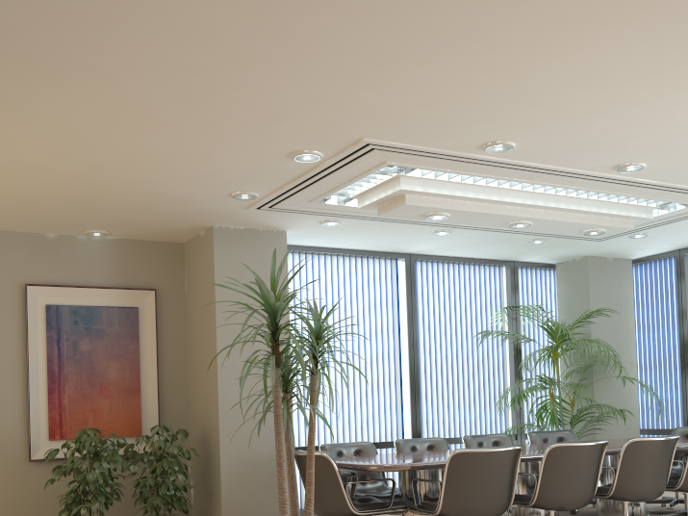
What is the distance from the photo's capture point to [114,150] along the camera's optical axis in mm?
6166

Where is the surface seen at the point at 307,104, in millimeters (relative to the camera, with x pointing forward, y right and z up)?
(5382, -220, 922)

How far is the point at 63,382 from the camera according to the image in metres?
8.46

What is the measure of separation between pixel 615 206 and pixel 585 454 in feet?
9.01

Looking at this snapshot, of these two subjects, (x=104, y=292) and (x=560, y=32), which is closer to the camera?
(x=560, y=32)

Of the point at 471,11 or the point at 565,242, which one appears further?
the point at 565,242

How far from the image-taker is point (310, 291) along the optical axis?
9.80 metres

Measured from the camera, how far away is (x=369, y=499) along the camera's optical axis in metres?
6.97

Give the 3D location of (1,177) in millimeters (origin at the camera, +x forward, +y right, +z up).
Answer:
(6739, -2618, 597)

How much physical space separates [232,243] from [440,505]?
12.1 ft

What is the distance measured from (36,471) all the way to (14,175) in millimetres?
3135

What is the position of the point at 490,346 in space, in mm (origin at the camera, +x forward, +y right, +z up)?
(10904, 1895, -1134)

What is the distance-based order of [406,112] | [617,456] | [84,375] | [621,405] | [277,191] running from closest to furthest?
[406,112] < [277,191] < [617,456] < [84,375] < [621,405]

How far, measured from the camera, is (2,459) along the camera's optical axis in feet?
26.6

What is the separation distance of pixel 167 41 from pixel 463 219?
3.93 metres

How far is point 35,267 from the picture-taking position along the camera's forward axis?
8595mm

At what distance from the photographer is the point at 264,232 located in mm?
8811

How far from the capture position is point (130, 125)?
5670mm

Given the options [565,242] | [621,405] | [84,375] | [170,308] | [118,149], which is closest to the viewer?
[118,149]

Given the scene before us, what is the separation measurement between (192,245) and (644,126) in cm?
488

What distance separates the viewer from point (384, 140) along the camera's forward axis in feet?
20.0

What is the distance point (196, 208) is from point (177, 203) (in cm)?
24
